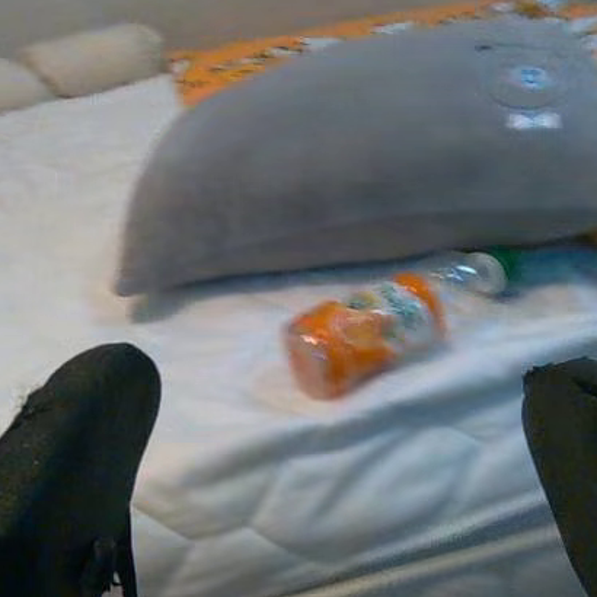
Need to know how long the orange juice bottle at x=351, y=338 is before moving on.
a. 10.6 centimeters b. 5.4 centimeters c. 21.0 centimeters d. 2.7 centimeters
a
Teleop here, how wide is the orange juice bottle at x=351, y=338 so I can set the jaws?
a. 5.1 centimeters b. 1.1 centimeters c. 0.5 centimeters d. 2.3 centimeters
a
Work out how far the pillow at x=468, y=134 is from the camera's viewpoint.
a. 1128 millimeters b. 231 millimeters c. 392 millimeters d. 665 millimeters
c
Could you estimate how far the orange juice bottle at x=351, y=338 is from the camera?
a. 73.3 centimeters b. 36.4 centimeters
b
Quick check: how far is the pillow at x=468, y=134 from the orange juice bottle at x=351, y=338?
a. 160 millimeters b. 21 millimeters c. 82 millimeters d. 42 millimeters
a
